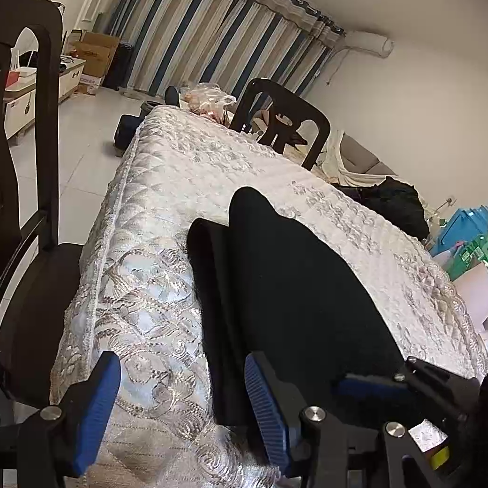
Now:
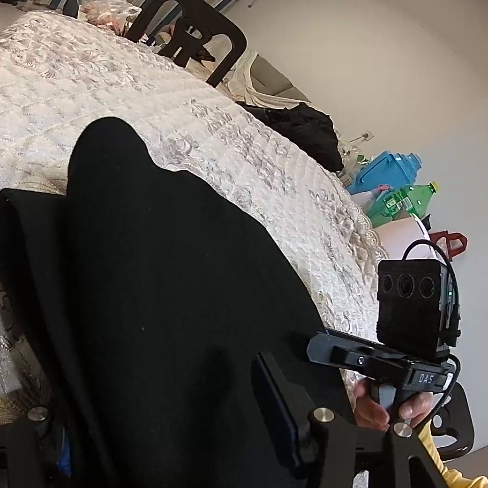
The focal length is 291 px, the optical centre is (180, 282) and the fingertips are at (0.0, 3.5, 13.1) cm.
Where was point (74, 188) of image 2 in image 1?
[232, 221]
